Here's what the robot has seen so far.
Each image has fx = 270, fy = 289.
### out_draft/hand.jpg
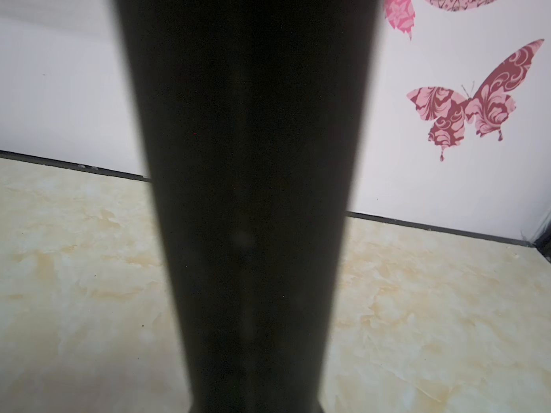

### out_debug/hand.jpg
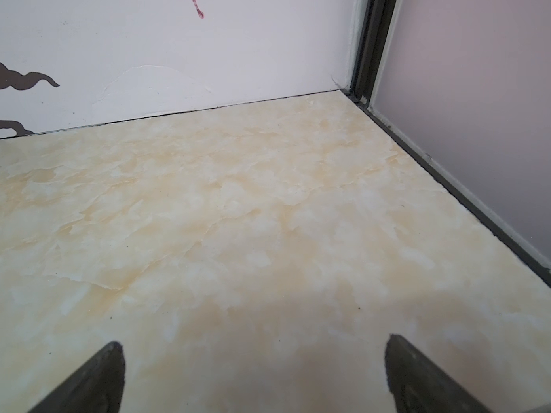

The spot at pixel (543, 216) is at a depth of 282mm.
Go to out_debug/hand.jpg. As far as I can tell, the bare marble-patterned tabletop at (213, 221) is 258mm from the camera.
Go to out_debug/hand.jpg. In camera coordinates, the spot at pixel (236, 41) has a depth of 418mm.
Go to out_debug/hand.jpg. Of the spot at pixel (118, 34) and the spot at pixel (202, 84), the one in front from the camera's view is the spot at pixel (118, 34).
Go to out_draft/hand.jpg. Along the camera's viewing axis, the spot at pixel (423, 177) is 531mm out.
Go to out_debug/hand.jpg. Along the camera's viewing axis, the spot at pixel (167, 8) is 367mm out.
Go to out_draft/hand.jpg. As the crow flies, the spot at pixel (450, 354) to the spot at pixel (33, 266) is 529mm.
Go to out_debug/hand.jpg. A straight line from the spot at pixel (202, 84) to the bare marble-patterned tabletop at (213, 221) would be 280mm long.
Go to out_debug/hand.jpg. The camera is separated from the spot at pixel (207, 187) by 292mm.
